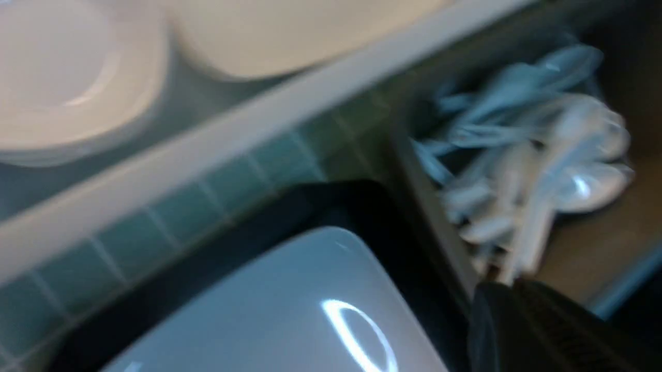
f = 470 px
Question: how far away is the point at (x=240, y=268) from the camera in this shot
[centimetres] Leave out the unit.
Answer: 35.0

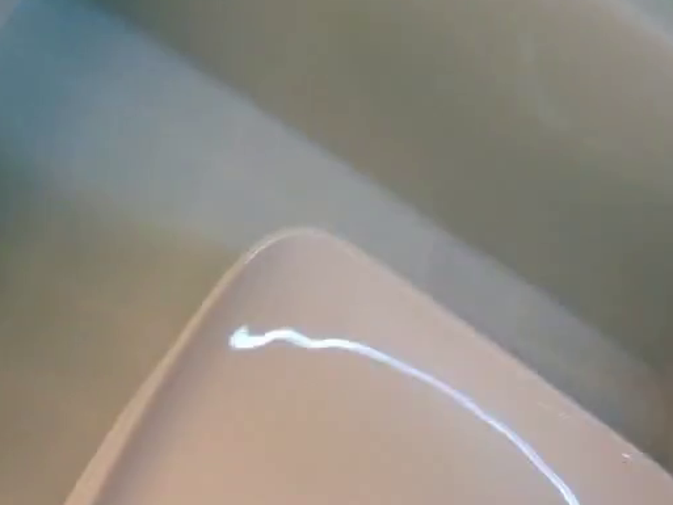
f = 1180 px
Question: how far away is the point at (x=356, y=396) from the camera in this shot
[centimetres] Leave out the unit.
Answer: 40.5

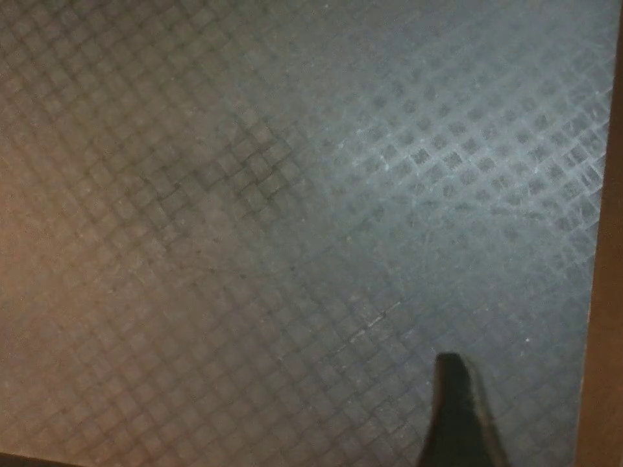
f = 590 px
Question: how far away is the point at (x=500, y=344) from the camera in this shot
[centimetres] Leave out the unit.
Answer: 25.3

